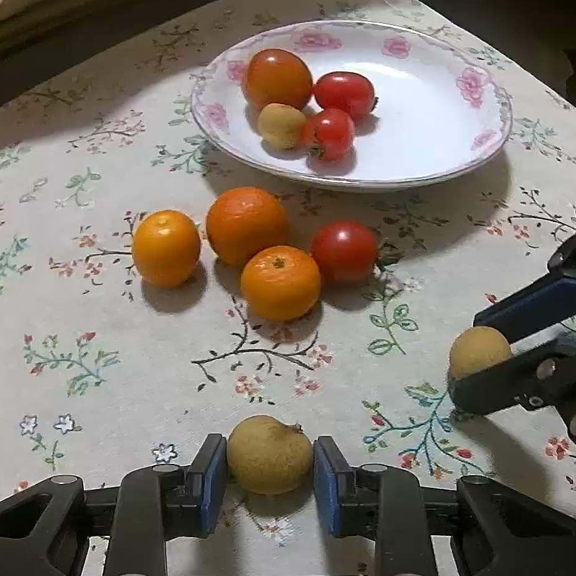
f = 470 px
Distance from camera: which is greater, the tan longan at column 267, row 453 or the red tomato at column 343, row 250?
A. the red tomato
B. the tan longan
A.
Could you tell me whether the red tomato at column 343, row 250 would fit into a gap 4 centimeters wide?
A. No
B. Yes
B.
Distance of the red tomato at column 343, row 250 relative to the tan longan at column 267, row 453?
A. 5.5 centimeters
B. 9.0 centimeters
B.
